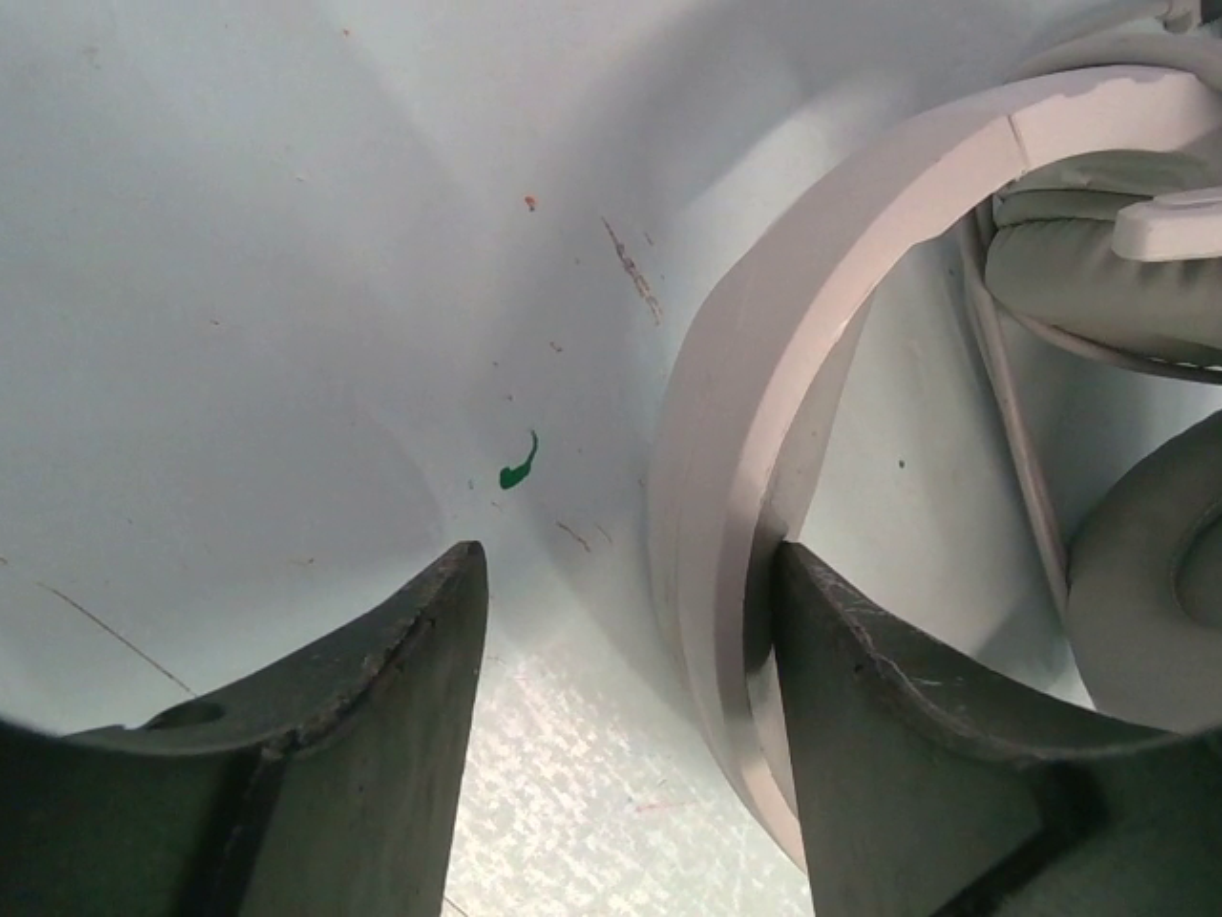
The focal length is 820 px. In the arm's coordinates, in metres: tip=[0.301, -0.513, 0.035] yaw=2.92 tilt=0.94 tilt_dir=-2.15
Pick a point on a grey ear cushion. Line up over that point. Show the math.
Grey ear cushion: at (1186, 610)
Spot straight below the gripper: (630, 557)
Offset right in the picture ≈ 0.142 m
Offset up in the picture ≈ -0.019 m
Picture right, in the arm's axes = (cos(yaw), sin(yaw)) = (cos(2.92), sin(2.92)) = (-0.976, 0.220)
Picture up, in the arm's axes = (-sin(yaw), cos(yaw)) = (-0.220, -0.976)
Move = offset right * picture right + offset up * picture up = 0.142 * (-0.976, 0.220) + (-0.019) * (-0.220, -0.976) = (-0.134, 0.050) m
Goal = tip + move = (0.301, -0.513) + (-0.134, 0.050) = (0.167, -0.463) m
Distance to move = sqrt((-0.134)^2 + 0.050^2) = 0.143 m
Lined up to begin with (within 0.02 m)? 0.143 >= 0.02, so no
